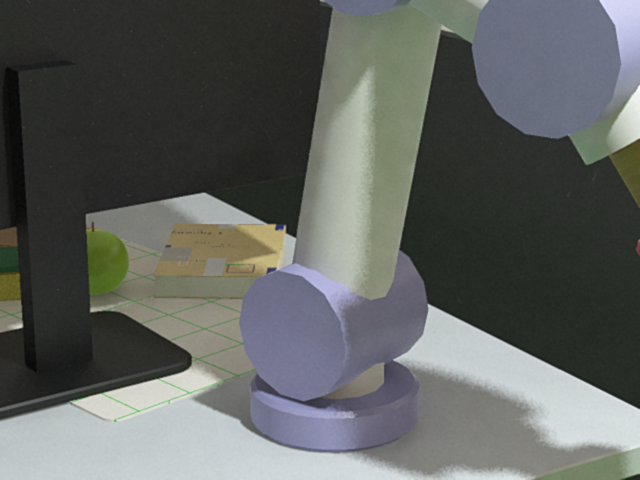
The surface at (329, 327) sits 1.17m from the camera.
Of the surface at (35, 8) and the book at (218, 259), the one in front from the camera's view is the surface at (35, 8).
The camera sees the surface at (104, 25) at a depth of 1.31m.
